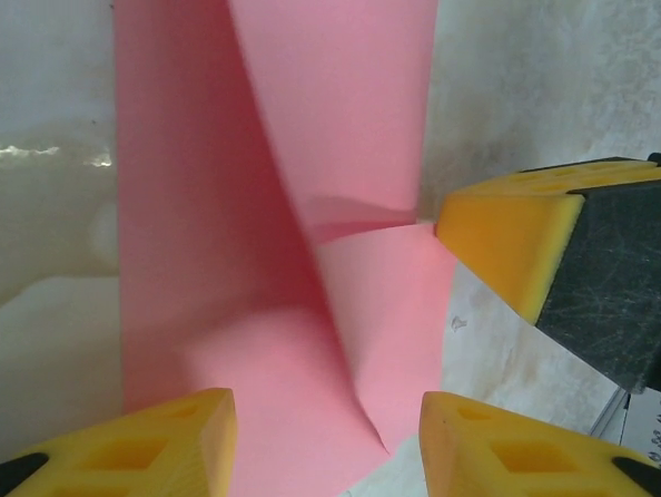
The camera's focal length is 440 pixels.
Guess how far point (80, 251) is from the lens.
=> 7.5 cm
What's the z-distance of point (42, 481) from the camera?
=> 5.7 cm
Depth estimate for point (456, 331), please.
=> 18.7 cm
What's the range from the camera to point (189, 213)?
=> 8.9 cm
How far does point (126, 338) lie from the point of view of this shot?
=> 8.4 cm
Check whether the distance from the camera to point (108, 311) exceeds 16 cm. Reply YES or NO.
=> NO
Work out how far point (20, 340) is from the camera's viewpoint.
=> 7.1 cm
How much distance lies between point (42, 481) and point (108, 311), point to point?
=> 3.1 cm
